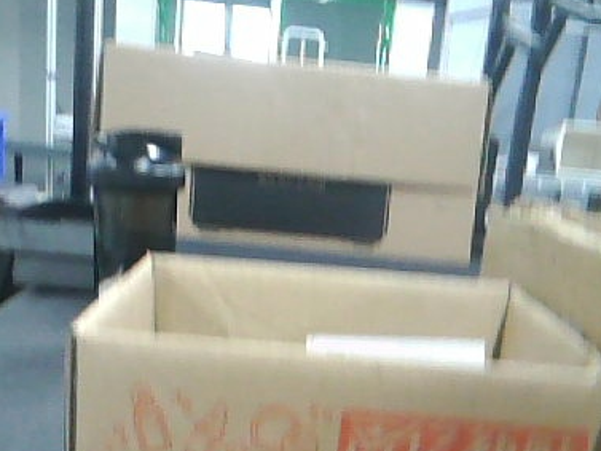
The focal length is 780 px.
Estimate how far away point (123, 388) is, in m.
0.281
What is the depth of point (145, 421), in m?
0.284
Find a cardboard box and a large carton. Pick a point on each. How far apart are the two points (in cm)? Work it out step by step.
Cardboard box: at (198, 388), depth ≈ 28.2 cm
Large carton: at (340, 160), depth ≈ 92.5 cm
Difference in the image plane ≈ 22.8 cm
Depth difference = 92.5 - 28.2 = 64.3 cm
Total distance = √(difference in the image plane² + depth difference²) = √(22.8² + 64.3²) = 68.2 cm
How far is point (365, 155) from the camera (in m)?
0.928
